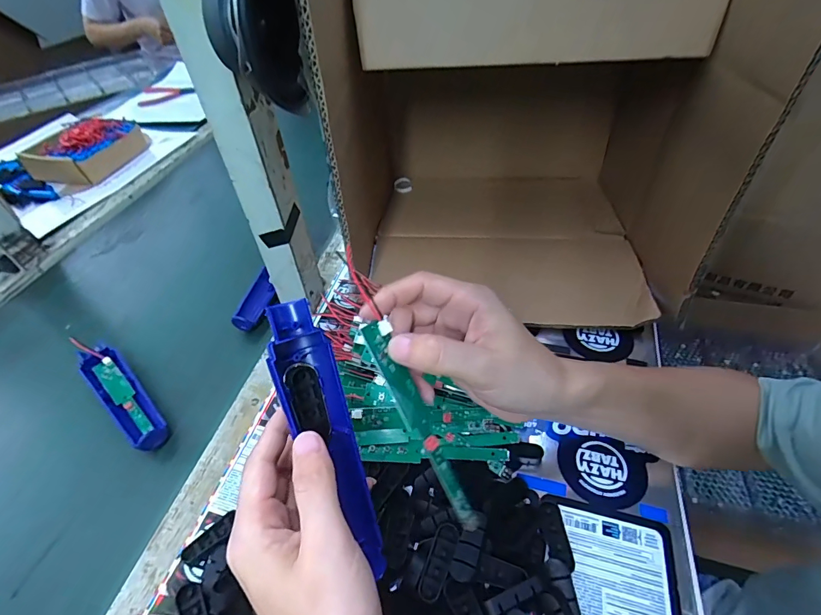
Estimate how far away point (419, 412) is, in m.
0.245
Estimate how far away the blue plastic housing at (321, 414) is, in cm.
25.2
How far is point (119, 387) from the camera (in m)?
0.420
